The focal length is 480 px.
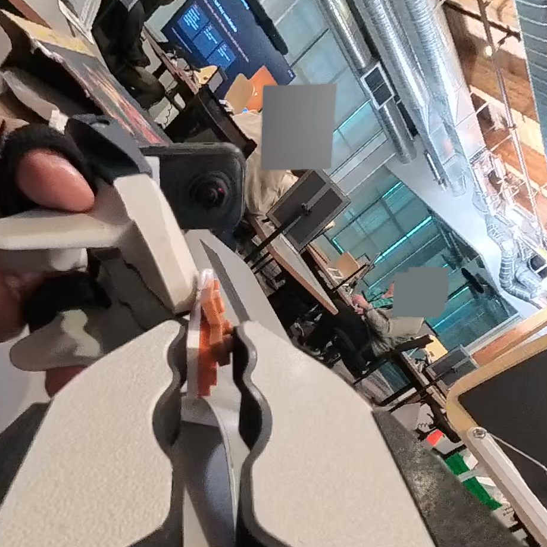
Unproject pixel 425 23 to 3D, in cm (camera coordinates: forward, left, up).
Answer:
(537.4, -137.7, 230.8)

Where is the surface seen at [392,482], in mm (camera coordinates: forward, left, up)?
(78, -19, -35)

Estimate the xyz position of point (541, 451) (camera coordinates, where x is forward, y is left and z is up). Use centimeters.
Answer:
(52.4, -27.9, -19.4)

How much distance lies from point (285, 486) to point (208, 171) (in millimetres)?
217

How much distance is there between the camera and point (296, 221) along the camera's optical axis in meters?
2.283

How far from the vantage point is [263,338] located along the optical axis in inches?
4.68

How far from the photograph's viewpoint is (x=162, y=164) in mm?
262

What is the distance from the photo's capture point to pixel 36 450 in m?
0.075

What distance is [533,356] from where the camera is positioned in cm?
59.6

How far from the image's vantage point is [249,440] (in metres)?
0.099

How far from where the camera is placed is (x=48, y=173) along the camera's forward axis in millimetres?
156

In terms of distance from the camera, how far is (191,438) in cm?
35.2

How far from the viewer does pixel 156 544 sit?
0.204 ft
